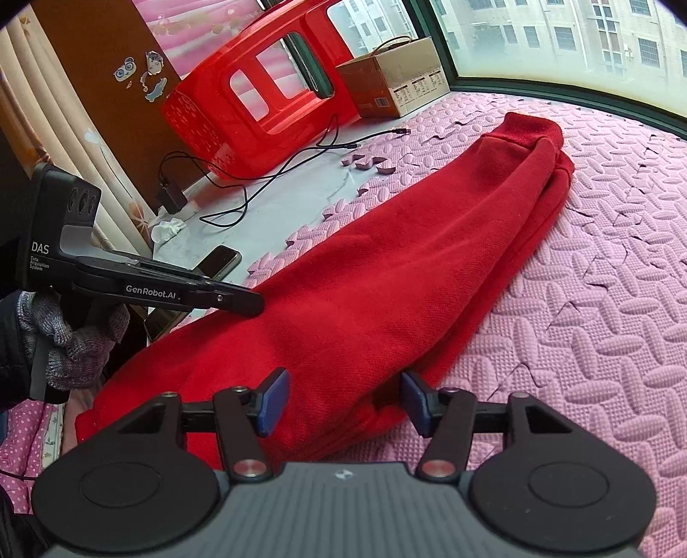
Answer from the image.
### Does the camera see the spot at (349, 185) at a greater distance than the spot at (452, 48)? Answer yes or no.
No

### Can you tell how far the spot at (88, 165) is from the camera?
57.0 centimeters

### For this image, determine the depth of the spot at (513, 386).
15.5 centimeters

